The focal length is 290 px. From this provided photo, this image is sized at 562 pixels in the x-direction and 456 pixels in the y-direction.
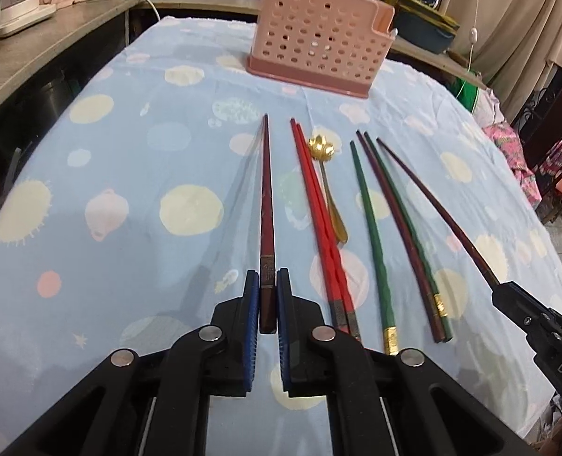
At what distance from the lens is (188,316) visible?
0.159 metres

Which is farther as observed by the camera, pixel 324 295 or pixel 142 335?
pixel 324 295

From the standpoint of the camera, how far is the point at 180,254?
0.590 ft

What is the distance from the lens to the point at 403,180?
11.13 inches

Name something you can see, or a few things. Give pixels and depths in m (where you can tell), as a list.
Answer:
- gold spoon [329,189]: 0.248 m
- green chopstick [372,236]: 0.226 m
- pink perforated holder [319,41]: 0.305 m
- dark red chopstick [266,208]

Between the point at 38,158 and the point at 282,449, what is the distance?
11.68 inches

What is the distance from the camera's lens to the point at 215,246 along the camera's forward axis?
190 mm

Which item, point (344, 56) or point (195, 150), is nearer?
point (195, 150)

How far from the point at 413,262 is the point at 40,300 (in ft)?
0.911

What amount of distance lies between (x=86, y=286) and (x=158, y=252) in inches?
2.16

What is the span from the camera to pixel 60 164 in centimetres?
19.1

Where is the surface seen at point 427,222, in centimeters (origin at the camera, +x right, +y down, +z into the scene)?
(14.4, -0.3, 25.6)

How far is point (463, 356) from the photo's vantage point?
18.0 centimetres

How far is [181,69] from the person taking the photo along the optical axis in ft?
1.000

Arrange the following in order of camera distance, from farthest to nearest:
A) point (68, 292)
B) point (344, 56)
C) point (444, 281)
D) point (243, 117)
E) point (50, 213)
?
point (344, 56) > point (243, 117) > point (444, 281) > point (50, 213) > point (68, 292)

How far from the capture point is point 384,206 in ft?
0.830

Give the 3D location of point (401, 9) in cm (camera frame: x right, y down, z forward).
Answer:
(40.3, -68.6, 66.4)

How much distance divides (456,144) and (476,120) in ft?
2.362
